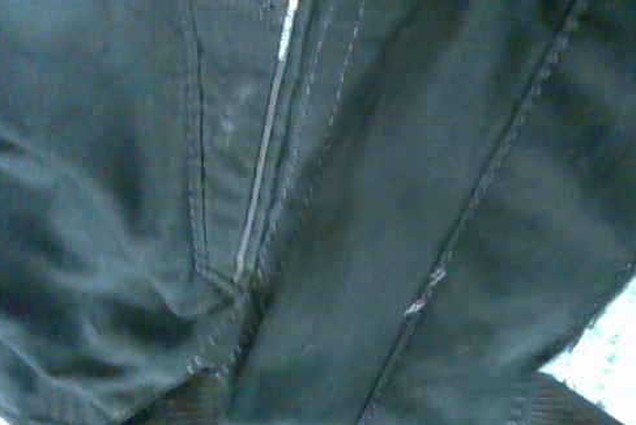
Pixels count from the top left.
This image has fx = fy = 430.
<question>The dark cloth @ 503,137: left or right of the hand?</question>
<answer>right</answer>
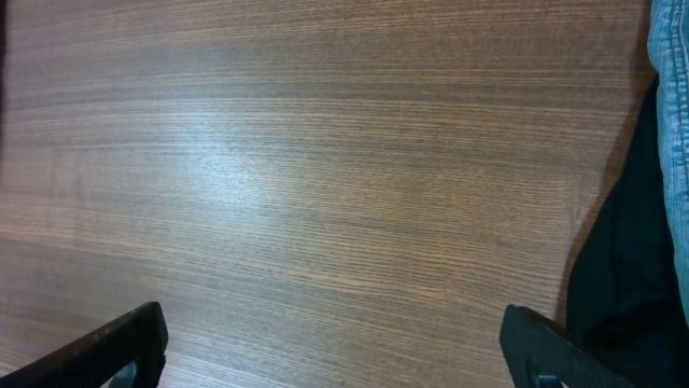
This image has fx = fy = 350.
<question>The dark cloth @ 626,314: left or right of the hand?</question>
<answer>right</answer>
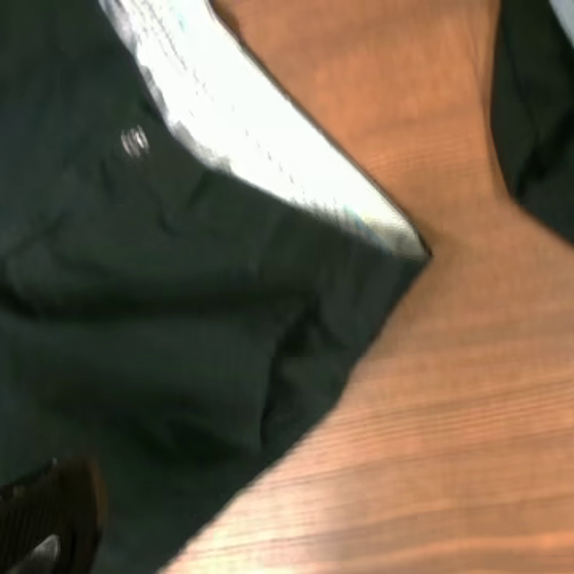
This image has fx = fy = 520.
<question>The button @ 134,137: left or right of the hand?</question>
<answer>left</answer>
